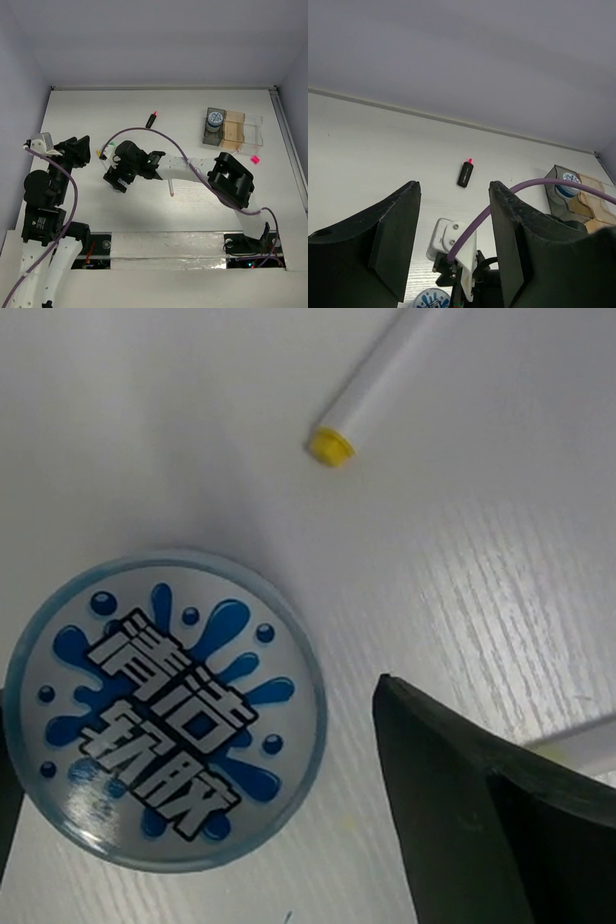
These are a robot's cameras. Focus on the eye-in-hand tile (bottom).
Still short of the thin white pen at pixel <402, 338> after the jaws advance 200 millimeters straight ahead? Nope
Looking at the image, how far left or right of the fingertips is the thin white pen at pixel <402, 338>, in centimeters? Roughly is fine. 6 right
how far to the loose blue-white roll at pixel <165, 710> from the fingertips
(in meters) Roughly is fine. 0.03
